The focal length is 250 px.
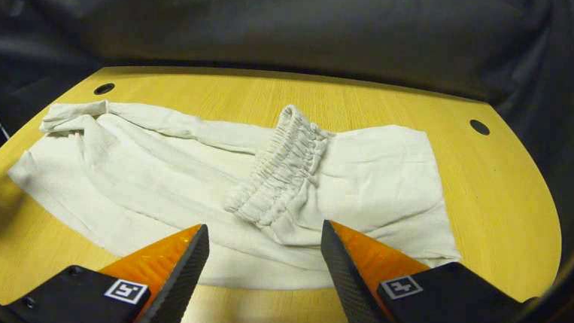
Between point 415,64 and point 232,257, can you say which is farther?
point 415,64

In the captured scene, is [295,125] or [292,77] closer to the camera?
[295,125]

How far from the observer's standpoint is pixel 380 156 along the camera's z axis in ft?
0.96

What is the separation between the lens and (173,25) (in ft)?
1.42

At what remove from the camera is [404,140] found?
0.32 meters

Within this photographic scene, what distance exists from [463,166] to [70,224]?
0.61 metres

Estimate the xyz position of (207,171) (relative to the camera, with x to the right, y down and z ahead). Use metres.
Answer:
(-0.104, 0.017, 0.307)

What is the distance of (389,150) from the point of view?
0.984 ft

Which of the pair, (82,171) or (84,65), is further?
(84,65)

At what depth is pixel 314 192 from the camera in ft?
0.79

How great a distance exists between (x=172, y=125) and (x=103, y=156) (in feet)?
0.45

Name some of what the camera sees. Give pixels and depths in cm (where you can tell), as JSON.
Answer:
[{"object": "crumpled cuffs", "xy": [69, 115], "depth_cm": 32.1}, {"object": "trousers", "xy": [253, 255], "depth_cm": 21.9}, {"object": "yellow table", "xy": [502, 205]}]

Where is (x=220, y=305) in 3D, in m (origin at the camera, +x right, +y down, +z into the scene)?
(-0.055, 0.152, 0.179)

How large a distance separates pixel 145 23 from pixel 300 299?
66.0 cm

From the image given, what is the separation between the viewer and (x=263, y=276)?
0.20 m

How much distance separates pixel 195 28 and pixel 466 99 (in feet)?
2.45

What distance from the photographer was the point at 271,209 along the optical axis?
8.18 inches

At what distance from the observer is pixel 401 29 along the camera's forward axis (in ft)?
1.30
